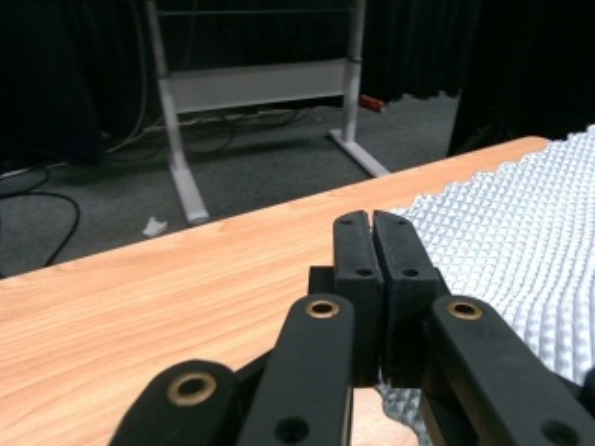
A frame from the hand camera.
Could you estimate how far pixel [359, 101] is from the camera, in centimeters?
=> Somewhere near 216.5 cm.
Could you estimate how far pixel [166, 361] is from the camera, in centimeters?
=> Somewhere near 27.4 cm.
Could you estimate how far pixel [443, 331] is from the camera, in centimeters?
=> Somewhere near 6.5 cm.
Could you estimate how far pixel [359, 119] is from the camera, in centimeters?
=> Somewhere near 206.8 cm.
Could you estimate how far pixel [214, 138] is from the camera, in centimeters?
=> Somewhere near 185.3 cm.
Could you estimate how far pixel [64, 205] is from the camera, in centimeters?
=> Somewhere near 145.5 cm.
